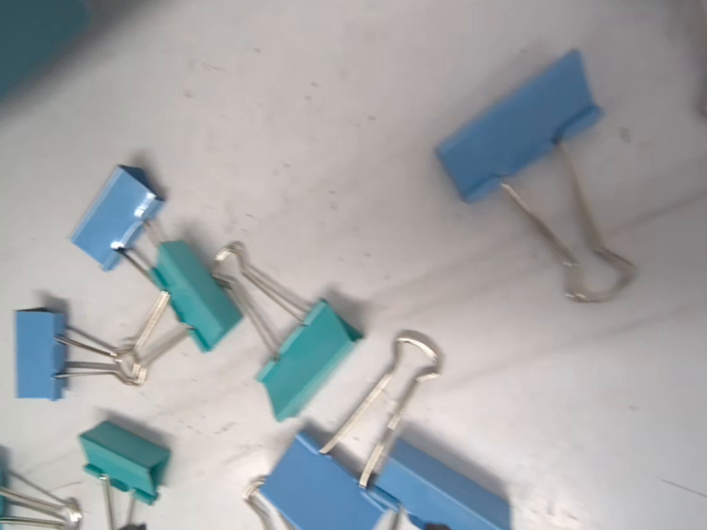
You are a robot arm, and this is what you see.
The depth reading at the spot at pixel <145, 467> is 211 mm.
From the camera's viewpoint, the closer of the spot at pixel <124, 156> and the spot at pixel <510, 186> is the spot at pixel <510, 186>.
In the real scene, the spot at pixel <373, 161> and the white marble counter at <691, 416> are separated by 145 mm, point to point.
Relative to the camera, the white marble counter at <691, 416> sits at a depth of 171 mm.
